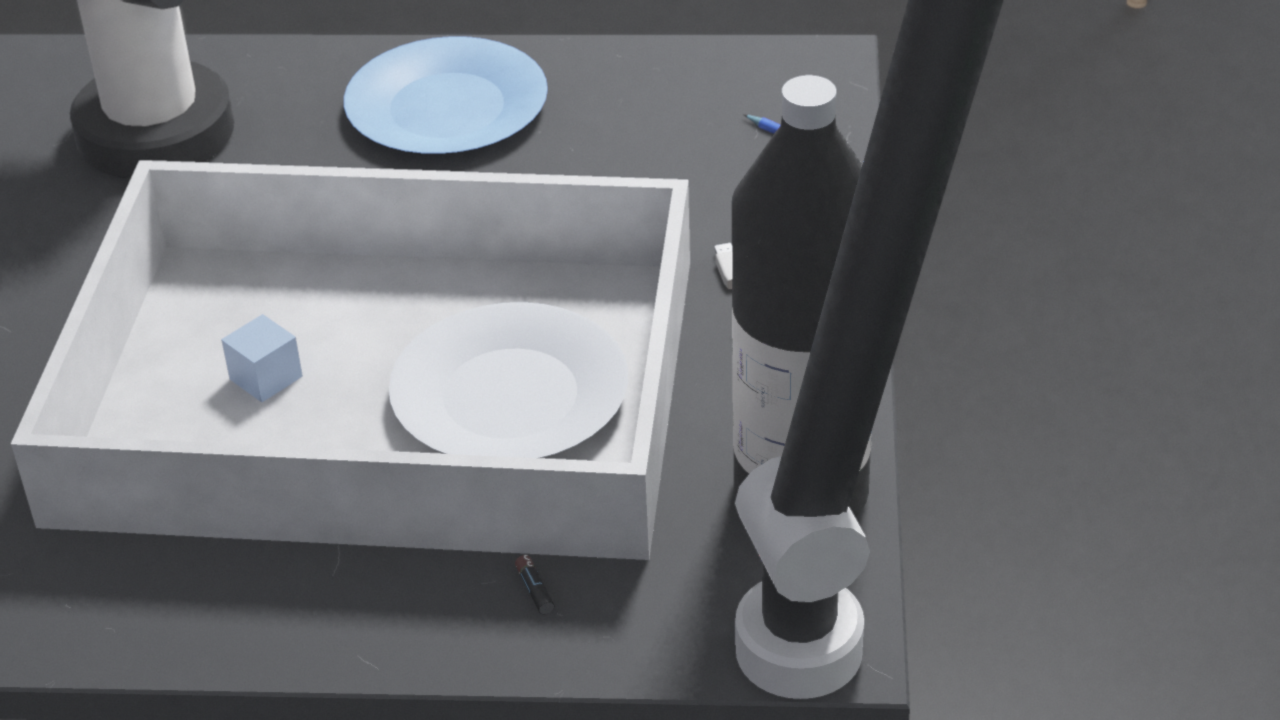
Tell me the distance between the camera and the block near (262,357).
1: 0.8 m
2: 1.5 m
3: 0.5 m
2
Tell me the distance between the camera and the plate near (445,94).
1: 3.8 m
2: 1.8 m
2
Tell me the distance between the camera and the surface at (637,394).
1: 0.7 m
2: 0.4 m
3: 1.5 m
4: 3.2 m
3
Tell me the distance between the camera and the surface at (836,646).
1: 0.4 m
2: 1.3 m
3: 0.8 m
2
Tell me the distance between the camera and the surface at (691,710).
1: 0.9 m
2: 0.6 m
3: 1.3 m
3
